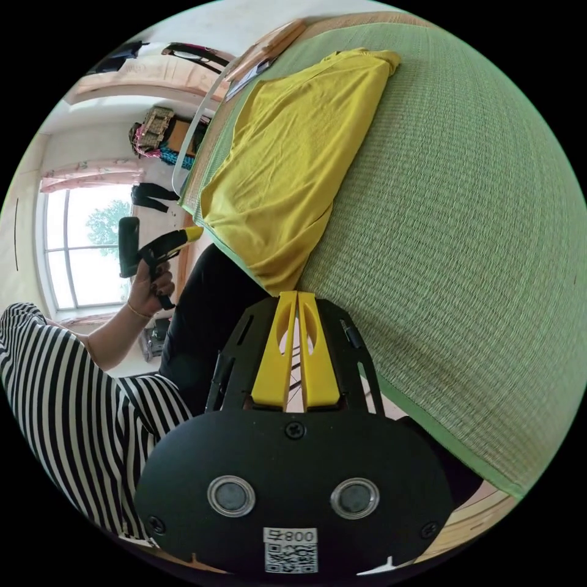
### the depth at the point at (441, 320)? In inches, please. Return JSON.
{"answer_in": 4.4}

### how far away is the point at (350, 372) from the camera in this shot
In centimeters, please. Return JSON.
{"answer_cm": 6.9}

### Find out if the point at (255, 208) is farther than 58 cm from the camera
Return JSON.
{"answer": false}

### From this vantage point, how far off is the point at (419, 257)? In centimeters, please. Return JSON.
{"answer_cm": 12.2}

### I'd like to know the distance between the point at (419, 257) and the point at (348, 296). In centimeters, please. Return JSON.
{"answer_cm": 7.7}

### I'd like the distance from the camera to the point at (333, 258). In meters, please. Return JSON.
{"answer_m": 0.178}

